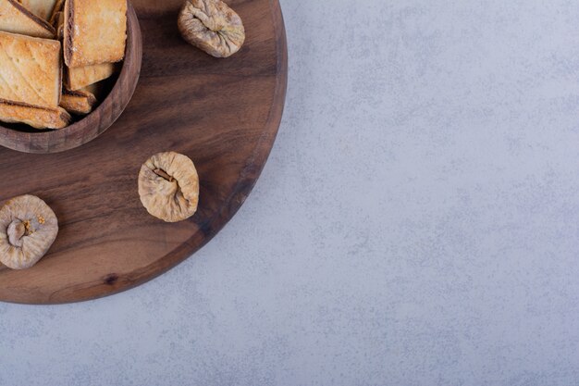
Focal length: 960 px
Query: distance camera the dried fig at (169, 186)
No need to be exact.
Result: about 59 centimeters
Query: The dried fig at (169, 186): how wide? No need to be exact.
Result: about 4 centimeters
Query: I'd like to know the distance between the dried fig at (169, 186) and the golden baked cracker at (87, 75). No need to be exact.
Result: about 9 centimeters
